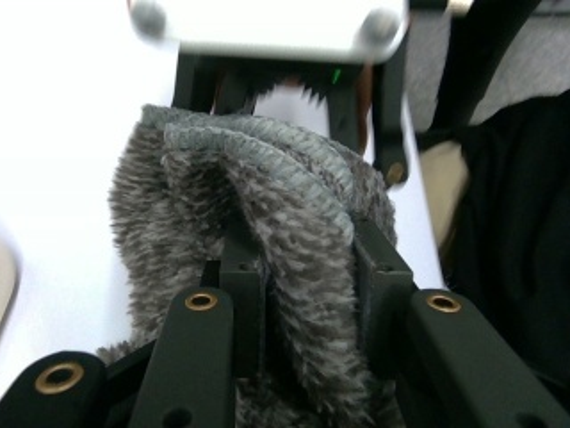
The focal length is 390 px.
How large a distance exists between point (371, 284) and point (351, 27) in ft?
0.245

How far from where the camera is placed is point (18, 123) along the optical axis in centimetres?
29.5

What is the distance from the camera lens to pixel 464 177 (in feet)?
1.268

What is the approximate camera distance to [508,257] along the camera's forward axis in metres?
0.319

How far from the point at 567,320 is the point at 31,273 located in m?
0.387

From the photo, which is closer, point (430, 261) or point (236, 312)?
point (236, 312)

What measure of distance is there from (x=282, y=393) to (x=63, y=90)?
12.44 inches

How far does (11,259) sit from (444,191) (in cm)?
36.8

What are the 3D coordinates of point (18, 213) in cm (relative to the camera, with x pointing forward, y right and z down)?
(27.2, -19.6, -0.1)

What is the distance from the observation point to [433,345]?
0.063m

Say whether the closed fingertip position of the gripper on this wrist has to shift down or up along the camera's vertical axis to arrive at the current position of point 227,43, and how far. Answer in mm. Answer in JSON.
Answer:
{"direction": "up", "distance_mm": 59}

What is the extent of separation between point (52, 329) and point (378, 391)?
0.244m

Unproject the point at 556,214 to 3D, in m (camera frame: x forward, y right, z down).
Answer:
(0.321, 0.218, 0.001)

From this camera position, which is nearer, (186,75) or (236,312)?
(236,312)

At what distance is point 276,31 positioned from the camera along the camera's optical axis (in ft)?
0.367

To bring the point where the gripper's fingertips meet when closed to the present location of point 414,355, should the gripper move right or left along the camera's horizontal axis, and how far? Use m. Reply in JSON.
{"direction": "right", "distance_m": 0.021}

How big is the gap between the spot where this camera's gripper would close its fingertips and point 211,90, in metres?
0.073

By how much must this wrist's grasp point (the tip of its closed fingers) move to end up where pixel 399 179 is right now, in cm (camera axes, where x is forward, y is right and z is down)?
(2.6, 3.8, -2.0)

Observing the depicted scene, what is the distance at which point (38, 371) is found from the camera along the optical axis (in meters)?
0.056

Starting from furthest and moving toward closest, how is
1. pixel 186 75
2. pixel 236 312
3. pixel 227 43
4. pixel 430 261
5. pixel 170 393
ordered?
1. pixel 430 261
2. pixel 186 75
3. pixel 227 43
4. pixel 236 312
5. pixel 170 393

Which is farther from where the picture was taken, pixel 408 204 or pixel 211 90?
pixel 408 204

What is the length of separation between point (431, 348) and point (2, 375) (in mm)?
282

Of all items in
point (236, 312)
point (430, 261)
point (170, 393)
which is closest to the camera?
point (170, 393)

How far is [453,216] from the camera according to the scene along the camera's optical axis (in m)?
0.371

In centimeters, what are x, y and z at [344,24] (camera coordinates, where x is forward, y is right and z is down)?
(11.0, 1.7, -5.4)

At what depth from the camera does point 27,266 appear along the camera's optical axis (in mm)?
260

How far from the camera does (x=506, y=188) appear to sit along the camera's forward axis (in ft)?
1.147
